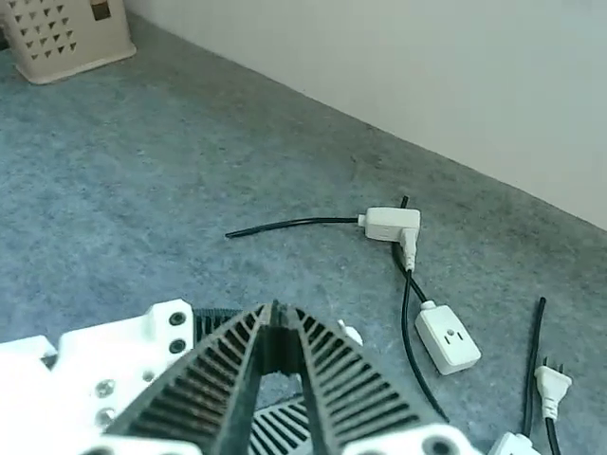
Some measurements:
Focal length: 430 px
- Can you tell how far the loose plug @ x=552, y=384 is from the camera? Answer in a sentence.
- I'd estimate 31.5 centimetres.
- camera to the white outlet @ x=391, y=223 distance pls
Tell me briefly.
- Depth: 38.8 centimetres.
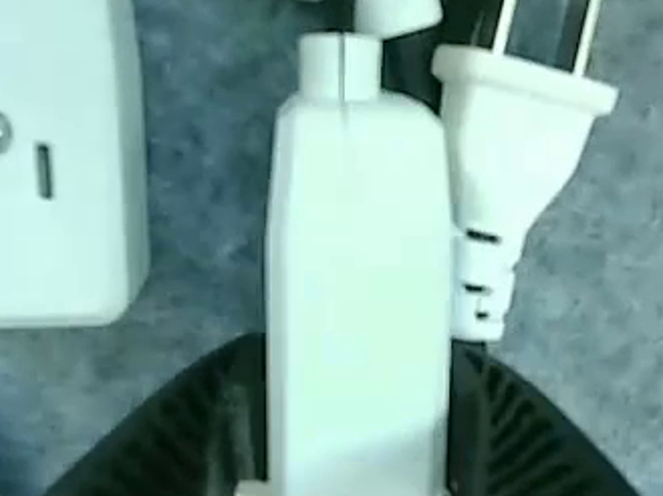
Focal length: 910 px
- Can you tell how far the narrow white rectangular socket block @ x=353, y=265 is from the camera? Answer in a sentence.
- I'd estimate 11.6 centimetres.
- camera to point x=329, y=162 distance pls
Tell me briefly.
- Depth: 11.4 centimetres.
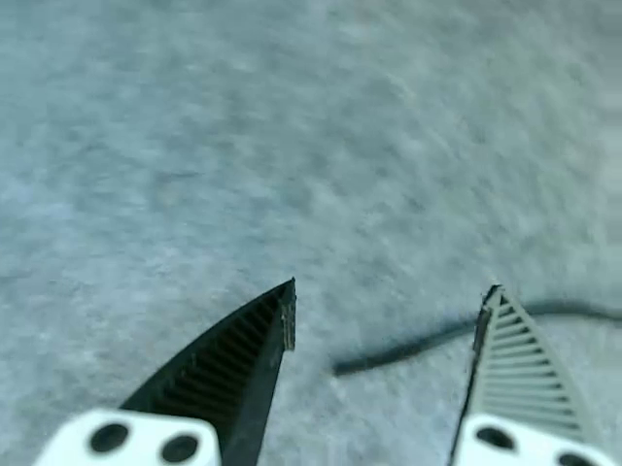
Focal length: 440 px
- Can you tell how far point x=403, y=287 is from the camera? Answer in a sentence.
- I'd estimate 14.2 centimetres.
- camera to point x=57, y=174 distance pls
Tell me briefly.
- Depth: 12.1 centimetres.
